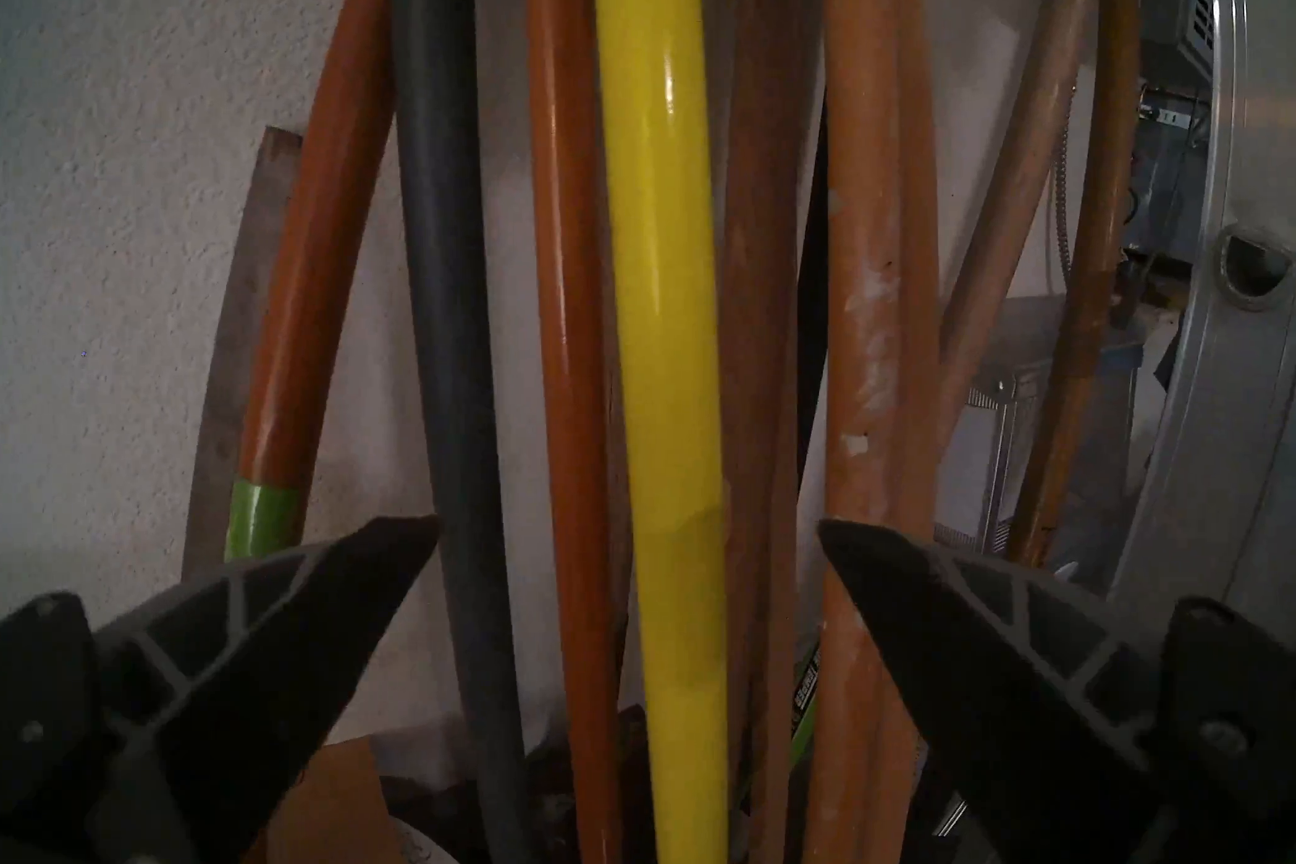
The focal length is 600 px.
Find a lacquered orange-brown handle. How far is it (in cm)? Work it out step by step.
Pixel: (562, 275)
Opposite edges: (542, 375), (606, 373)
Size in the image = √((606 − 542)² + (375 − 373)²) = 64 px
Real size ≈ 2.3 cm
Depth = focal length × real size / size in the image = 600 × 2.3 / 64 = 21.6 cm
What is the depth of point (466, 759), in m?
0.507
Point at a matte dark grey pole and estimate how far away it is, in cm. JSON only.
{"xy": [433, 189], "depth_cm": 21.3}
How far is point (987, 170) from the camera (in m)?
0.547
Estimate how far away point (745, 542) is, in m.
0.288
